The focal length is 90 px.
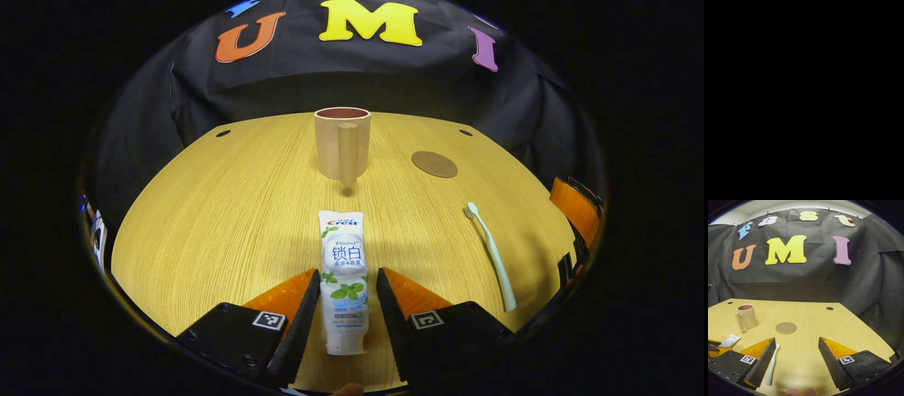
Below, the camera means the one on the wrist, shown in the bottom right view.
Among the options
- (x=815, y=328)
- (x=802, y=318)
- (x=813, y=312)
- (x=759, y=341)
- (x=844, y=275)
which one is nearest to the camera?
(x=759, y=341)

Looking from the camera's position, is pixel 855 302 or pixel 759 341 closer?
pixel 759 341

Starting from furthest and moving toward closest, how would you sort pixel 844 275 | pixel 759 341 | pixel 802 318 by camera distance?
pixel 844 275 > pixel 802 318 > pixel 759 341

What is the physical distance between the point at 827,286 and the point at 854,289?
240 mm

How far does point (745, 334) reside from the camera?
254mm

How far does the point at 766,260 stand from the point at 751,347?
2.479 feet

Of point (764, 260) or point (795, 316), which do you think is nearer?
point (795, 316)

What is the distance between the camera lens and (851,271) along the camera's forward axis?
611 millimetres

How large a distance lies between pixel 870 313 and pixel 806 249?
891mm

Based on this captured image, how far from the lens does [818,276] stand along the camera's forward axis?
640 millimetres

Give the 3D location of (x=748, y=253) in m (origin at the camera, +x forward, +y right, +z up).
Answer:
(0.630, -0.569, 0.521)

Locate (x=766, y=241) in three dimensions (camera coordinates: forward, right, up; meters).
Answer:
(0.602, -0.359, 0.621)

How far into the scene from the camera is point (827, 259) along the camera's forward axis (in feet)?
1.93

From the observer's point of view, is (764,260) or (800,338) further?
(764,260)

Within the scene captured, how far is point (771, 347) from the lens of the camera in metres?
0.11

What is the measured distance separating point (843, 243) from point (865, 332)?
0.72 metres

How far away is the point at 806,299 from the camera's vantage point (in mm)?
714

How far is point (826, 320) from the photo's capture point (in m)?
0.42

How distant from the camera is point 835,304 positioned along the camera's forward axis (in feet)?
2.23

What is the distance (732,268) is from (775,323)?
2.903 ft

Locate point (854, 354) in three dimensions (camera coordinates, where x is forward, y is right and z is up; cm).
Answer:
(6.9, 5.8, -7.1)

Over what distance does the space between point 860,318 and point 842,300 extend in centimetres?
31.2

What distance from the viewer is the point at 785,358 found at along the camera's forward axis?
17.8 cm
